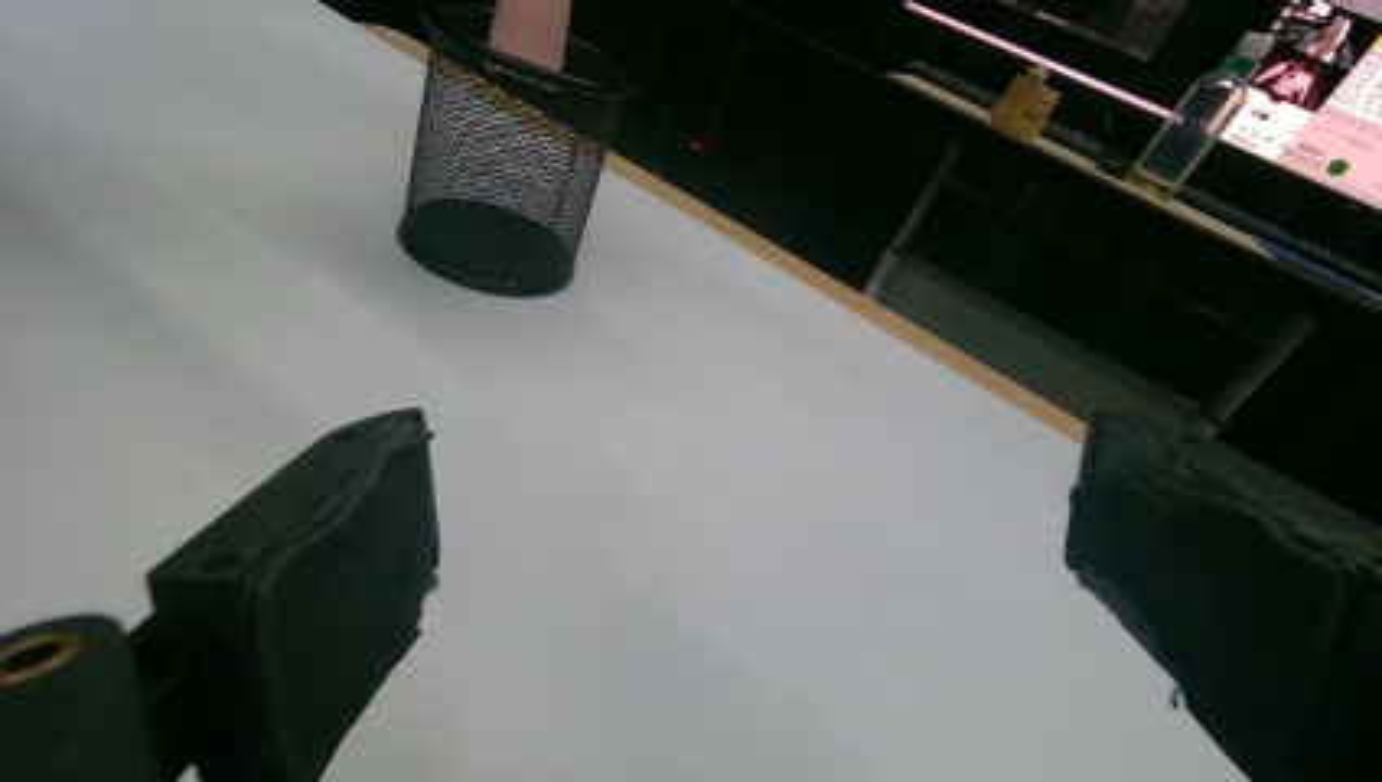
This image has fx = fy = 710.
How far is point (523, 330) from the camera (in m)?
0.298
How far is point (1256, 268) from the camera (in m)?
0.937
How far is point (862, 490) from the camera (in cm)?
29.3
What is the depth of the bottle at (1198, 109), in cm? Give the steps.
Real span ≈ 7.8 cm
Edge pixels: (1181, 97), (1223, 128)
Span in the image = √((1223 − 1181)² + (128 − 97)²) = 52 px
Depth = focal length × real span ÷ span in the image = 710 × 7.8 ÷ 52 = 106.5 cm
